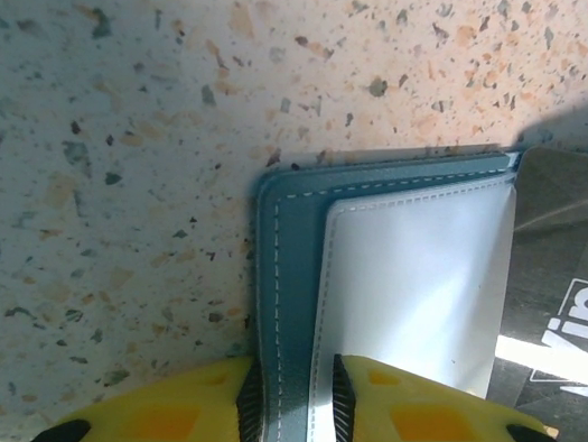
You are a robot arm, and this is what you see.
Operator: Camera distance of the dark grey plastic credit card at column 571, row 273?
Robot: 3.9 inches
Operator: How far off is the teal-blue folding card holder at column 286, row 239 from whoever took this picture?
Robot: 3.1 inches
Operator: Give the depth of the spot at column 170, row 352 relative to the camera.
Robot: 3.2 inches
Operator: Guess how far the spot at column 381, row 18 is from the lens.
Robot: 2.9 inches
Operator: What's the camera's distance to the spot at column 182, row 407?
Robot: 2.7 inches
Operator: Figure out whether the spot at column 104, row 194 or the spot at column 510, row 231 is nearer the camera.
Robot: the spot at column 104, row 194
